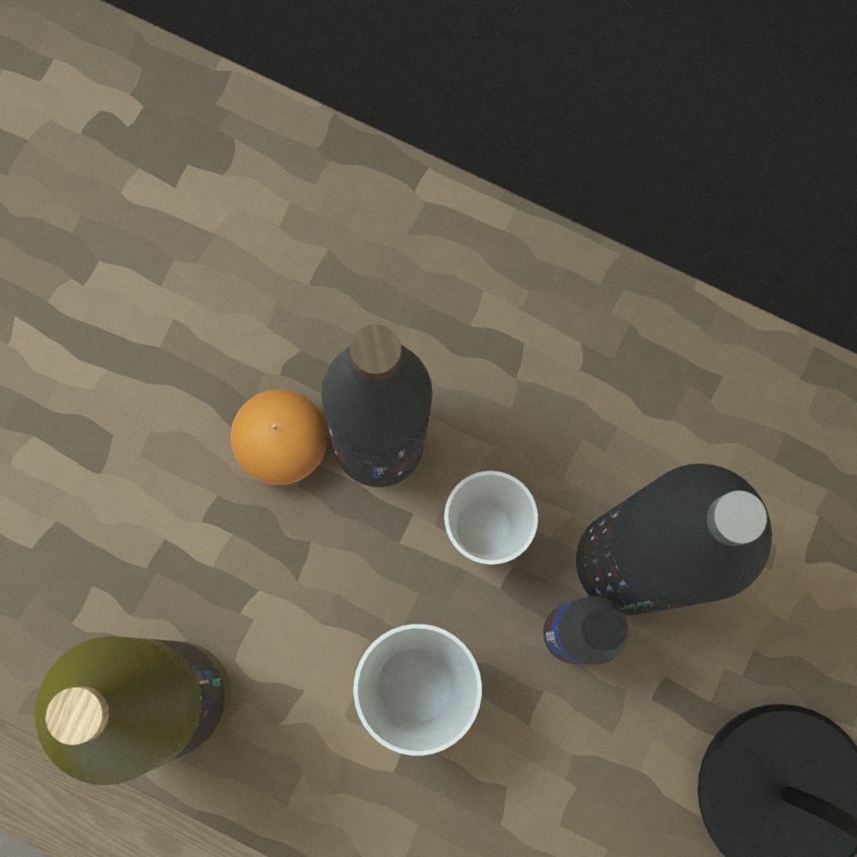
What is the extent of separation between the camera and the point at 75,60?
103.3cm

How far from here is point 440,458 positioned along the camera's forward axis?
38.37 inches

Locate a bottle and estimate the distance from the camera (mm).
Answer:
[129,706], 662 mm

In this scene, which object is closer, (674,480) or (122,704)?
(122,704)

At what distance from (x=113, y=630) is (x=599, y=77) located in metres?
0.71

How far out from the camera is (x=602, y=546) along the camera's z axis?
0.84 m

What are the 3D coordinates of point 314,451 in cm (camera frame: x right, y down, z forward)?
(-9.1, 1.8, 91.6)

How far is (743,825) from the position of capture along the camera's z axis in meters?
0.91

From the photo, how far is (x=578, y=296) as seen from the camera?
1.01 meters

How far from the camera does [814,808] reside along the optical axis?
0.84 m

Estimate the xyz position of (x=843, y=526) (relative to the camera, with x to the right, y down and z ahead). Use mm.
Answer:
(350, 83, 975)

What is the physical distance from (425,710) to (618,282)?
40.0 cm

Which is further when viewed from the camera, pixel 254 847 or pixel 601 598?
pixel 254 847

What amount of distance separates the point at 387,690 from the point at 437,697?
0.133ft

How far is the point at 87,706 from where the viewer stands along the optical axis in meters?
0.62

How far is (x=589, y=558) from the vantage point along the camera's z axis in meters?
0.90

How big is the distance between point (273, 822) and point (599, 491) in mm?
375
